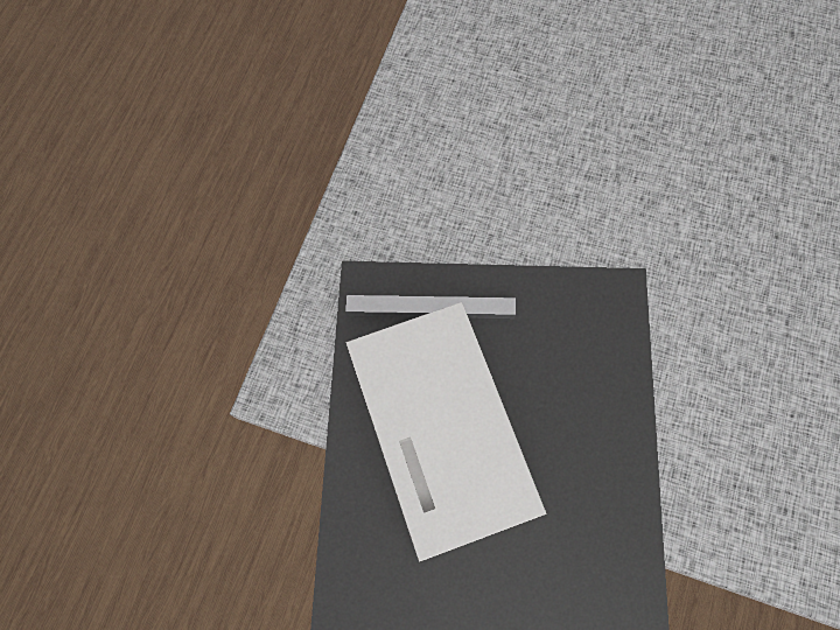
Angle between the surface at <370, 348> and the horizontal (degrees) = 0°
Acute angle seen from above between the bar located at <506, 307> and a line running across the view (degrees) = 2°
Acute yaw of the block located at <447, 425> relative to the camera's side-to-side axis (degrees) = 70°
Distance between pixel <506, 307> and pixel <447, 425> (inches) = 5.8 inches
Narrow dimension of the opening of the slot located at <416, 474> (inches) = 0.4 inches
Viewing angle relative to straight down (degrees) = 19°
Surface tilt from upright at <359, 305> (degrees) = 88°
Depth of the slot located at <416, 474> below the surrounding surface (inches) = 0.6 inches
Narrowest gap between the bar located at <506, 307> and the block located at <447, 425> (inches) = 0.2 inches
